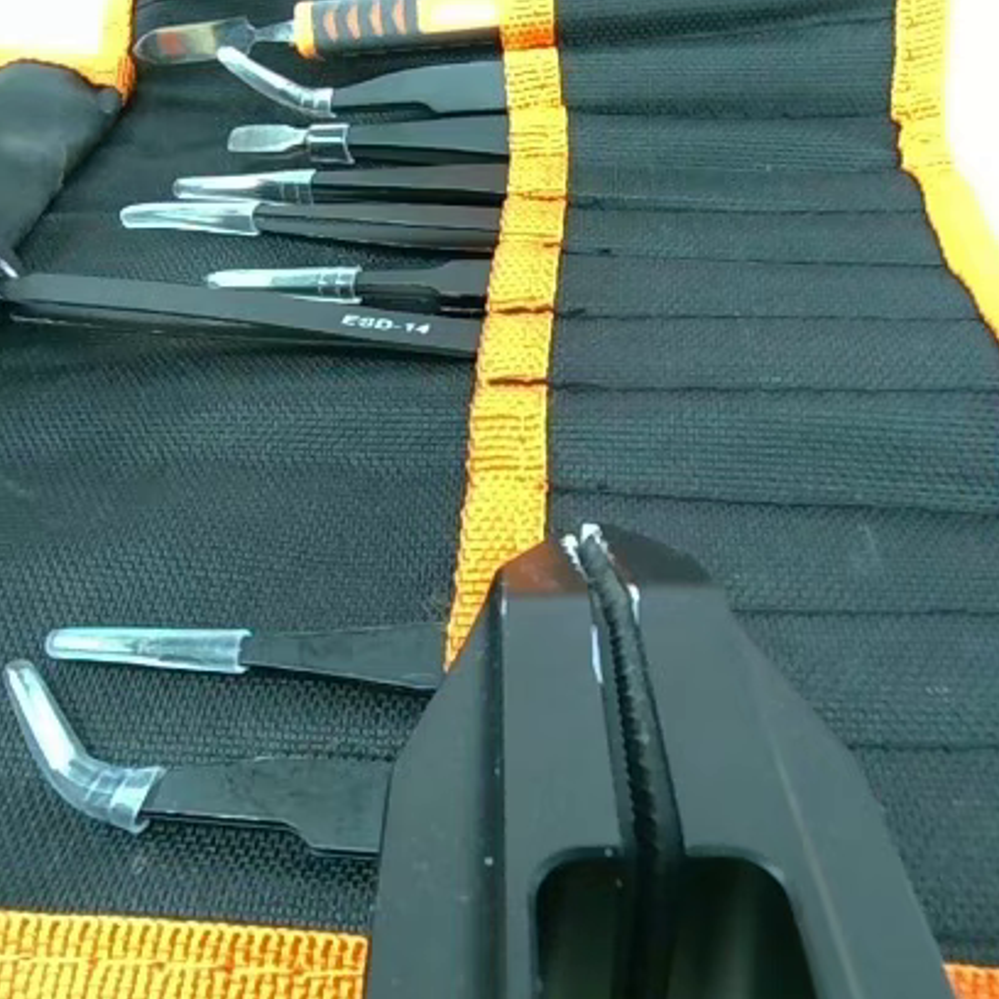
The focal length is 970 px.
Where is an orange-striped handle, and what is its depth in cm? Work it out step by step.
Position in the image: (432, 15)
Opposite edges: (296, 29), (498, 11)
Apparent span = √((498 − 296)² + (29 − 11)²) = 203 px
True span ≈ 4.0 cm
Distance = focal length × true span ÷ apparent span = 970 × 4.0 ÷ 203 = 19.1 cm
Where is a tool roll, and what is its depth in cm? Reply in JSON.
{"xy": [765, 346], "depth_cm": 13.3}
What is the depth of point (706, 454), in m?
0.12
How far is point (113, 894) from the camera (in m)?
0.09
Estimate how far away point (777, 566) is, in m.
0.11
